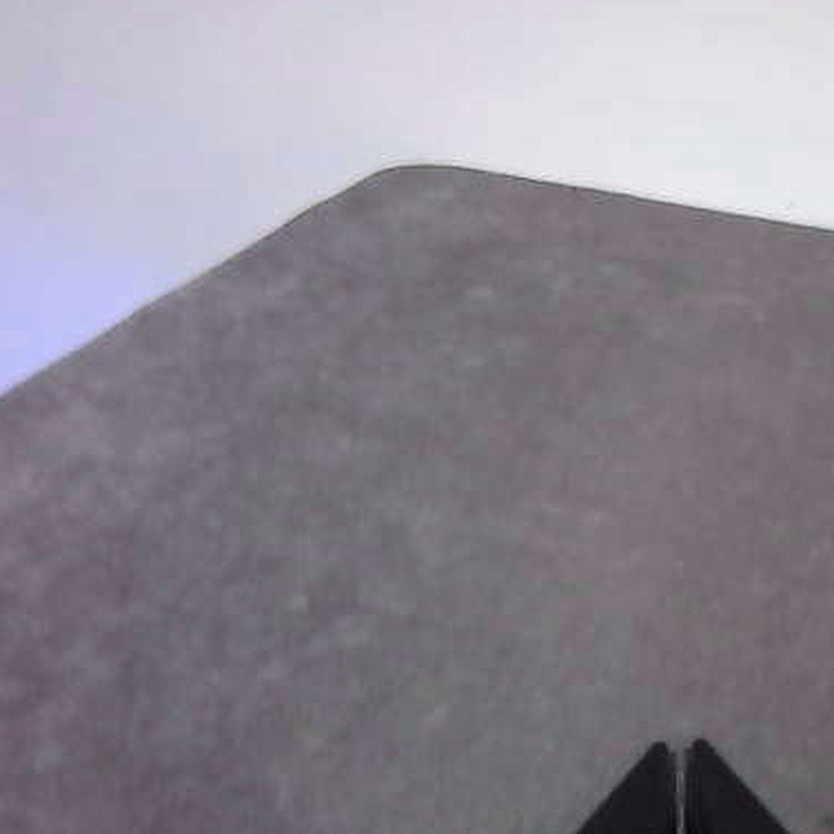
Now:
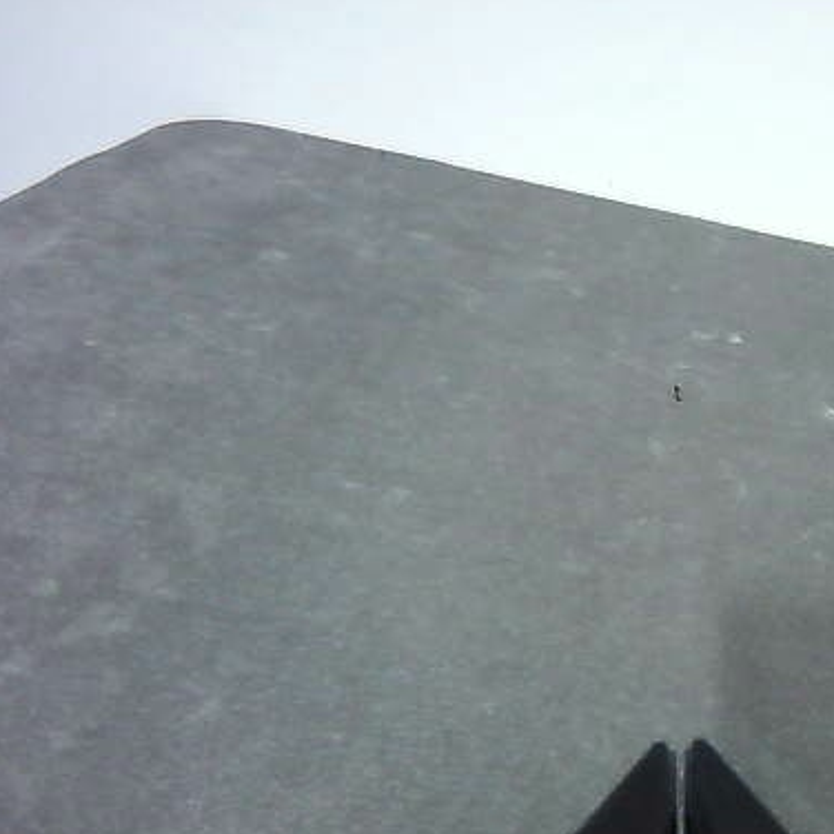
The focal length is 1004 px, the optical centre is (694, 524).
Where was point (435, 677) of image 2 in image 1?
[635, 693]
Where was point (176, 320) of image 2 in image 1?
[397, 355]
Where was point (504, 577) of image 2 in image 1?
[696, 598]
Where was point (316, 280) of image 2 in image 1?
[517, 314]
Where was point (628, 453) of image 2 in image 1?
[812, 476]
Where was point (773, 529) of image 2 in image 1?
out of view
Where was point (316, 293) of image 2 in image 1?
[518, 327]
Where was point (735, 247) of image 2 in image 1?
out of view
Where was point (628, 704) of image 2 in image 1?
[819, 726]
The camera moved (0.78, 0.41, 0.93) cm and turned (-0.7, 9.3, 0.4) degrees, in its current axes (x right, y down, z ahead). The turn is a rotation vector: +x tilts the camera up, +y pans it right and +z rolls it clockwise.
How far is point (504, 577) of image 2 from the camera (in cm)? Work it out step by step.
Match in image 1: (696, 598)
Lens distortion: small
Without the rotation = (696, 598) rotated by (0.7, -9.3, -0.4) degrees = (532, 587)
Parallax in x = 532 - 504 = 28 px
Pixels from centre = 532 - 694 = -162 px
Depth = (focal length * move right - pixels from centre * move ahead) / parallax = (1004 * 0.78 - (-162) * 0.93) / 28 = (783.12 - (-150.66)) / 28 = 933.78 / 28 = 33.3 cm
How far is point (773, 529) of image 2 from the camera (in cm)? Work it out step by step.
Match in image 1: out of view, so can't triangulate
Depth by eye ≈ 40.5 cm
